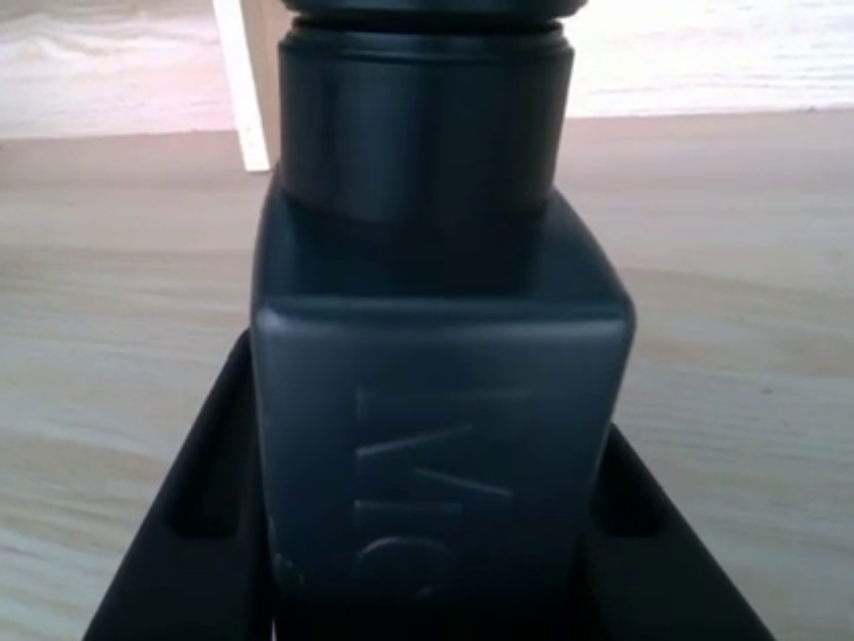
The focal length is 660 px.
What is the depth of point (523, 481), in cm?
6.8
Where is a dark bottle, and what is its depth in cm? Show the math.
Location: (442, 312)
Opposite edges: (253, 302), (631, 302)
Apparent size = 631 - 253 = 378 px
Real size ~ 3.5 cm
Depth = focal length * real size / apparent size = 660 * 3.5 / 378 = 6.1 cm
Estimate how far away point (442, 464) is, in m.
0.067
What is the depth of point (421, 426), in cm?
6.5
